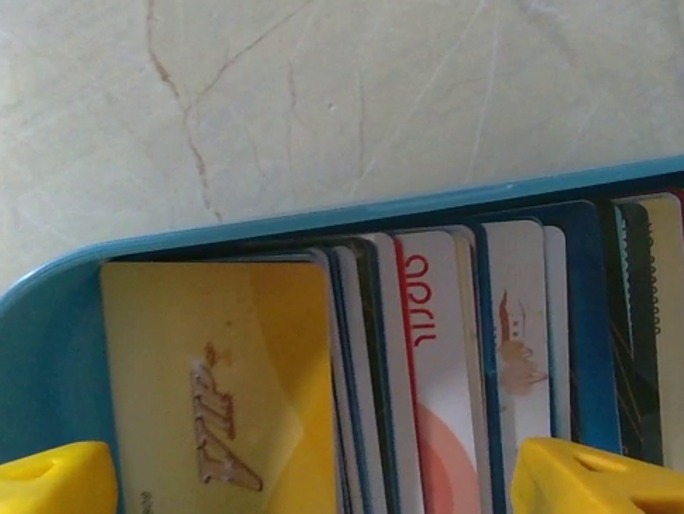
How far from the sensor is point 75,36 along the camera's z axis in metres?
0.130

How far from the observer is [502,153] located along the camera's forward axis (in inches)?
5.58

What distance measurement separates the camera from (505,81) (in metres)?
0.140

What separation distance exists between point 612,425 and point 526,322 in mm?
30

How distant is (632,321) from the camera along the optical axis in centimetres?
12.1

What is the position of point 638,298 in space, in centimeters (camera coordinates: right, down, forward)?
(6.2, 0.9, 12.0)

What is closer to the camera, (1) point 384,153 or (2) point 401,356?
(2) point 401,356

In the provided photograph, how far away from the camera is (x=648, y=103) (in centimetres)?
14.3

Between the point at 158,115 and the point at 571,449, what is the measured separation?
0.113 metres

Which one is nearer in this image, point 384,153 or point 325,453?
point 325,453

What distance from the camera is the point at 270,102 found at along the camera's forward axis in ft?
0.445

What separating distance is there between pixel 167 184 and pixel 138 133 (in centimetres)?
1.4

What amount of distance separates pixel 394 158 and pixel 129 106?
6.7 centimetres

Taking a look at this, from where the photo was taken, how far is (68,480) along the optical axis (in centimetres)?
7.6

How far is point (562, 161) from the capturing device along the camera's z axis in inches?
5.63

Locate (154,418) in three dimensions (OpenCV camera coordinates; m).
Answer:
(-0.041, 0.035, 0.117)

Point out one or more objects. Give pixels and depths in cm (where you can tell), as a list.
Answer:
- credit cards (437, 390): 12.0 cm
- blue tray (2, 355)
